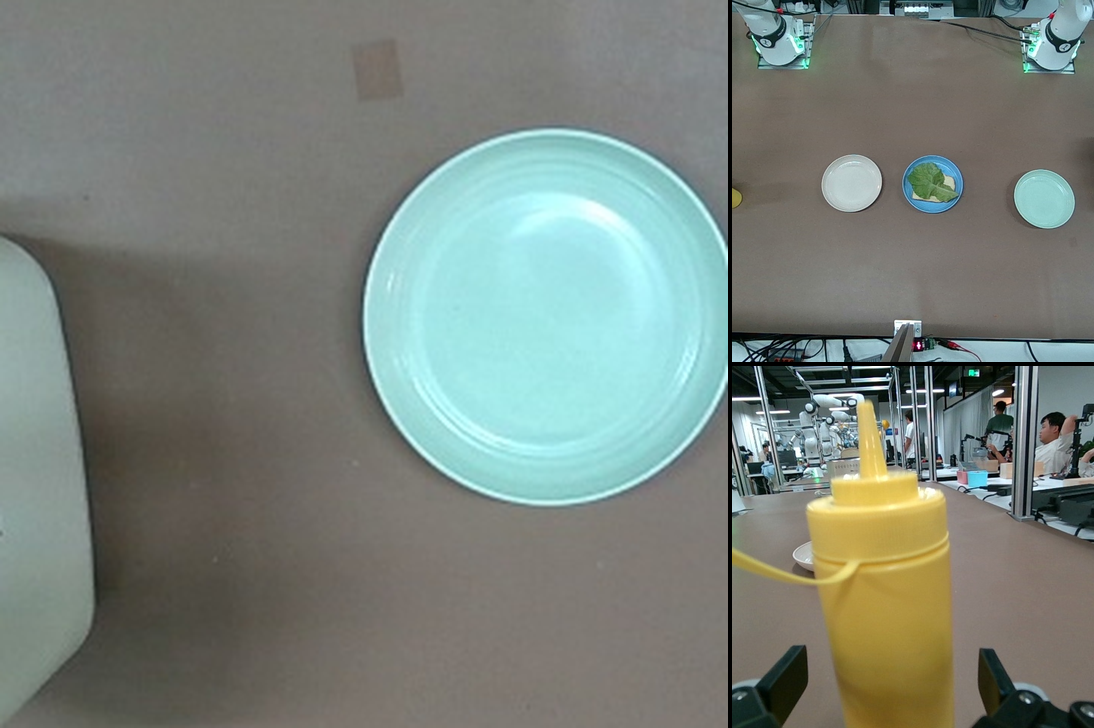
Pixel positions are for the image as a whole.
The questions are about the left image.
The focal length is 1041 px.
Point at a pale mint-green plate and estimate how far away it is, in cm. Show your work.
Pixel: (552, 314)
Endpoints: (550, 130), (550, 503)
Size in the image = 503 − 130 = 373 px
Actual size ≈ 20.1 cm
Depth = focal length × actual size ÷ size in the image = 1041 × 20.1 ÷ 373 = 56.1 cm
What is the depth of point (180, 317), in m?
0.574
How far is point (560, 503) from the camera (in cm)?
57.4
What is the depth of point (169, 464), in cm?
59.0
